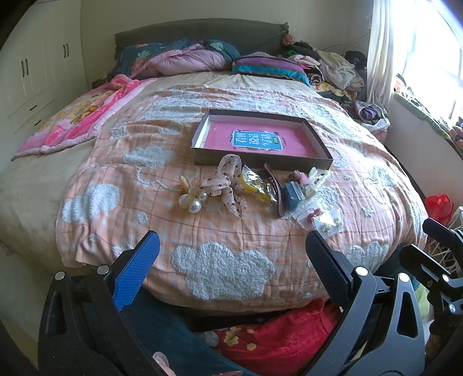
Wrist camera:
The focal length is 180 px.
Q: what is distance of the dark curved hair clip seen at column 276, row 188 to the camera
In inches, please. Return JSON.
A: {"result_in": 12.0}
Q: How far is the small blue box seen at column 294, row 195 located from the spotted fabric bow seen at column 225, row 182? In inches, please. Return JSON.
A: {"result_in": 4.6}
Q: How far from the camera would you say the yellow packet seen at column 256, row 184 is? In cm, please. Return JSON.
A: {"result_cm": 30.3}
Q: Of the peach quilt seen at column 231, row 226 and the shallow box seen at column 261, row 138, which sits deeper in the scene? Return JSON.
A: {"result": "shallow box"}
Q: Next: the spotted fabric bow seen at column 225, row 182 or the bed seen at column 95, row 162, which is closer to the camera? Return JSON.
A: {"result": "spotted fabric bow"}
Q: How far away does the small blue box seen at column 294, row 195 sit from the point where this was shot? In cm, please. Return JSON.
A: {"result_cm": 28.8}
